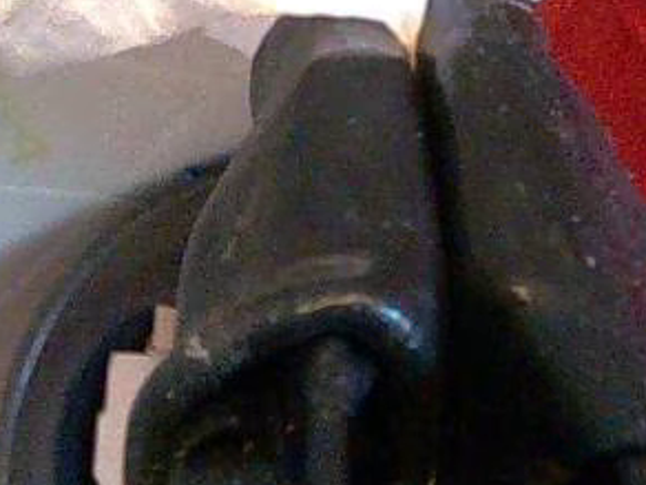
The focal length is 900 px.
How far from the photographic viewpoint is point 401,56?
7.3cm

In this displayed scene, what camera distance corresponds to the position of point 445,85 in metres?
0.067

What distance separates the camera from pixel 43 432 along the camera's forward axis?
461 millimetres

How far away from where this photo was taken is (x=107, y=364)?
500mm

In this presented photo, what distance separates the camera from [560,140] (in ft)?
0.199

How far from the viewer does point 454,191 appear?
0.198 feet

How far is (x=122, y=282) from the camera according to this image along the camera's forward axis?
1.574ft

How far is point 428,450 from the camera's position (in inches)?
2.50

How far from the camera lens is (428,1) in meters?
0.083
